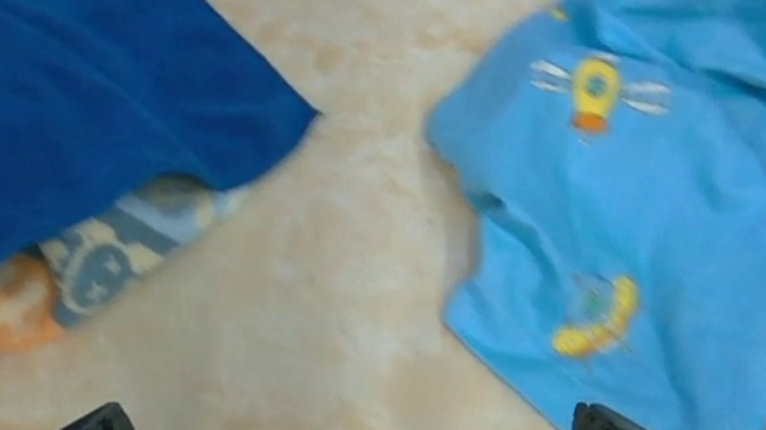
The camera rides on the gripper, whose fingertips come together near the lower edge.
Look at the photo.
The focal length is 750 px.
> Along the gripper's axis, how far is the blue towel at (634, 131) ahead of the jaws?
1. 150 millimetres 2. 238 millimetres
2
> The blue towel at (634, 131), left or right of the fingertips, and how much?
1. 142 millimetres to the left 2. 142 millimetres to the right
2
